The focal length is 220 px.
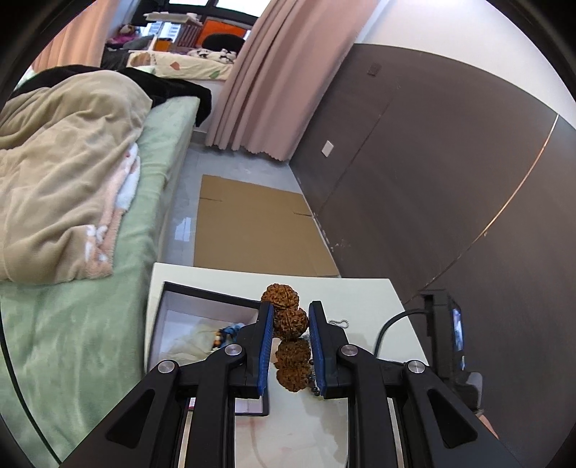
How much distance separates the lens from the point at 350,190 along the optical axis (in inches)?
42.25

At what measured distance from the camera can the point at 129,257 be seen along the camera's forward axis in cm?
24.4

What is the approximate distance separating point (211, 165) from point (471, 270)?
143.8 cm

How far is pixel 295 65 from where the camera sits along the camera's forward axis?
1.05 meters

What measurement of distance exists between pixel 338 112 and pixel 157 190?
1.24m

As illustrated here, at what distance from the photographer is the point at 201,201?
101.9 centimetres

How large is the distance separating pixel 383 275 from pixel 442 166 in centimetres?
49.1

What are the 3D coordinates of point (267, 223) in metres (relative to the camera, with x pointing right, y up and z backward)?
(-0.113, 0.140, -1.120)

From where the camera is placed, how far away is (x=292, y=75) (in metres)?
1.11

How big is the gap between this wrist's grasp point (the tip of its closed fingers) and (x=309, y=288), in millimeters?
212

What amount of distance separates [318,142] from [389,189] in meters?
0.74

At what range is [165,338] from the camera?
19.5 centimetres

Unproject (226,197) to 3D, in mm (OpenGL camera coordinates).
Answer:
(-336, 279, -1120)

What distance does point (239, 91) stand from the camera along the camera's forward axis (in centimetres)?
109.4

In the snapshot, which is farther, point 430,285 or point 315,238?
point 315,238

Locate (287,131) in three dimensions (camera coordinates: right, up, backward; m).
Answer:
(-0.021, 0.847, -1.426)

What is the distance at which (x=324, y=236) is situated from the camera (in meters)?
1.23

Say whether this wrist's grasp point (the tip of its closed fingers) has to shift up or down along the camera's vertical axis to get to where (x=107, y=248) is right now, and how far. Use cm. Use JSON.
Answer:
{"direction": "up", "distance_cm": 3.8}

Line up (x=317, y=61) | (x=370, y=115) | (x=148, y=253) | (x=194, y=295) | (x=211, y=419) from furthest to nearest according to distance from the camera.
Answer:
(x=317, y=61), (x=370, y=115), (x=148, y=253), (x=194, y=295), (x=211, y=419)

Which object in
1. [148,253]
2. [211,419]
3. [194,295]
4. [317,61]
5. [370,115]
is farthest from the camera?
[317,61]

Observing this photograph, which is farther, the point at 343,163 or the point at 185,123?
the point at 343,163

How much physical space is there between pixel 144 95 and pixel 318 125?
1245mm

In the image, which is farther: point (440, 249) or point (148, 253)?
point (440, 249)

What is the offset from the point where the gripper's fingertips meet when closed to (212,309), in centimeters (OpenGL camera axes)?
(-8.2, -2.7, -8.7)

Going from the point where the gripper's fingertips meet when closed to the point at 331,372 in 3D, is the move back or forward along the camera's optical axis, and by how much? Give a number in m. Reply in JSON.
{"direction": "back", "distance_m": 0.060}

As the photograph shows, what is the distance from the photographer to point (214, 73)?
104.7 centimetres

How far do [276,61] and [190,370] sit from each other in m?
1.54
